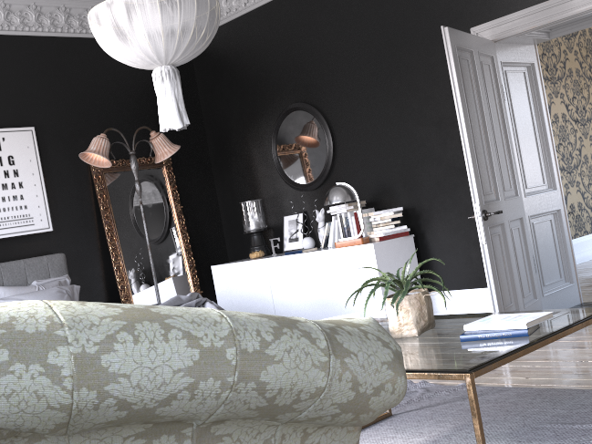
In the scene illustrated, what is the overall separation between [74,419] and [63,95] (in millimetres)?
7631

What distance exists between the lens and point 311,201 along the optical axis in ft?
27.7

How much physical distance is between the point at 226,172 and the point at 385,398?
786 cm

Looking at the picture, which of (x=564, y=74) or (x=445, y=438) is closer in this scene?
(x=445, y=438)

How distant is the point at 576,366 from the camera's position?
16.1 feet

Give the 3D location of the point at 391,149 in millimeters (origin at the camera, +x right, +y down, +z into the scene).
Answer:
(901, -686, 7568)

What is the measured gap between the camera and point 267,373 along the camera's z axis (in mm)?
1460

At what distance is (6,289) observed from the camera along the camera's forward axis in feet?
24.6

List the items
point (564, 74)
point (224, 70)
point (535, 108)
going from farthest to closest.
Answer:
point (564, 74) → point (224, 70) → point (535, 108)

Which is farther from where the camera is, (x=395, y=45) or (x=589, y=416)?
(x=395, y=45)

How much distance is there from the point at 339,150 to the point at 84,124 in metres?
2.72

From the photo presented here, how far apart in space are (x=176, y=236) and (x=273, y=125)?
1.65 m

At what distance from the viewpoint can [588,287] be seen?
814cm

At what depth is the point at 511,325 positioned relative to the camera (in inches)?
127

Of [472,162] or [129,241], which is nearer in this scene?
[472,162]

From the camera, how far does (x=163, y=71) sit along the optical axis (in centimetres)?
484

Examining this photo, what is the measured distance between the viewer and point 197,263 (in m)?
9.32

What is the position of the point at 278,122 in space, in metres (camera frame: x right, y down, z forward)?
(-0.18, -1.05, 8.59)

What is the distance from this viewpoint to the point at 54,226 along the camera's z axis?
27.0 feet

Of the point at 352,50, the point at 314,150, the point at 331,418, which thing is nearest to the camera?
the point at 331,418

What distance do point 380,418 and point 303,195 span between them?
4291 mm

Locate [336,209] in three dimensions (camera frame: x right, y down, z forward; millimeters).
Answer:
(384, -122, 7700)

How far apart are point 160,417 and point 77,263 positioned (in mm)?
7233
